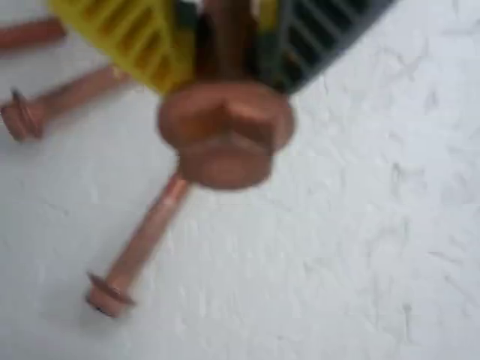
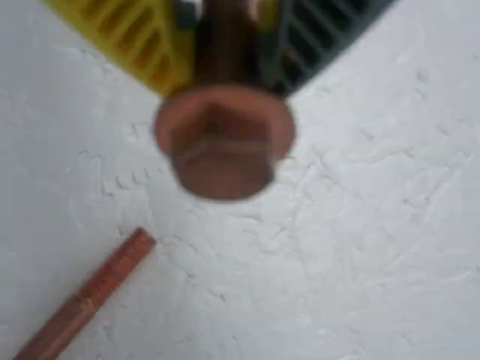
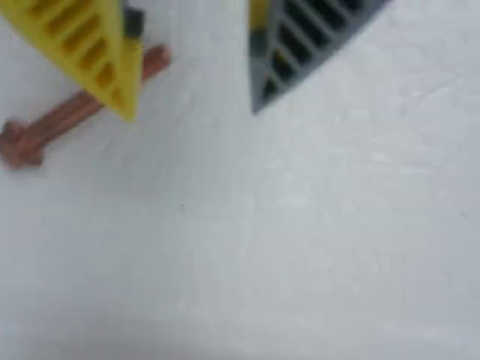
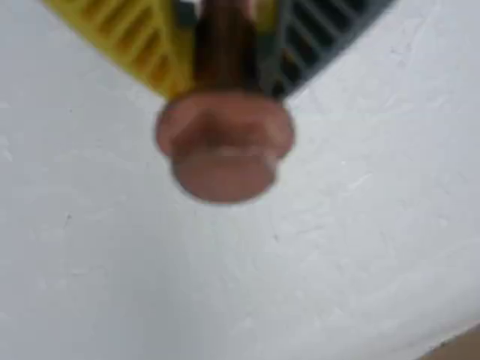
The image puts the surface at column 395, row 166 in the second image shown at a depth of 22.1 centimetres.
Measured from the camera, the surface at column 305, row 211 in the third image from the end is 23.1 centimetres away.
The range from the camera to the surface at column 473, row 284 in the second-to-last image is 20.7 centimetres.
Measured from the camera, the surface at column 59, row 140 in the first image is 27.1 centimetres away.
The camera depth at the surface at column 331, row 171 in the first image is 26.6 centimetres.
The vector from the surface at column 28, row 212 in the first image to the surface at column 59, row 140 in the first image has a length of 6.4 centimetres.
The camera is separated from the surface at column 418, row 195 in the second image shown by 21.7 centimetres.
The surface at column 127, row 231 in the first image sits 27.4 centimetres from the camera.
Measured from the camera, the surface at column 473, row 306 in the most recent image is 23.5 centimetres away.
